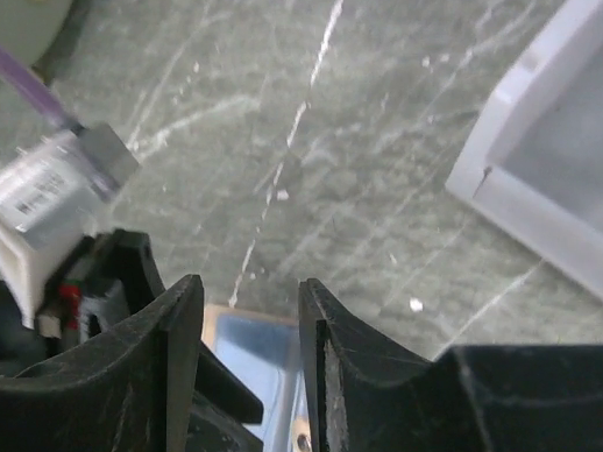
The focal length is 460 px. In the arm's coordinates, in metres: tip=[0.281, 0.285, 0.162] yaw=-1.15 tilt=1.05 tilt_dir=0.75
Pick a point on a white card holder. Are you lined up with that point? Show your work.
White card holder: at (562, 185)
Spot straight below the gripper: (384, 274)
Error right in the picture ≈ 0.095 m
Error up in the picture ≈ 0.046 m
Picture right, in the arm's axes = (cos(yaw), sin(yaw)) = (cos(-1.15), sin(-1.15)) = (0.408, -0.913)
Picture up, in the arm's axes = (-sin(yaw), cos(yaw)) = (0.913, 0.408)
Move = error right × picture right + error up × picture up = 0.095 × (0.408, -0.913) + 0.046 × (0.913, 0.408) = (0.081, -0.068) m
Target = tip + move = (0.281, 0.285) + (0.081, -0.068) = (0.362, 0.217) m
Length of the move = √(0.081² + (-0.068)²) = 0.106 m
Lined up (within 0.02 m)? 0.106 ≥ 0.02, so no
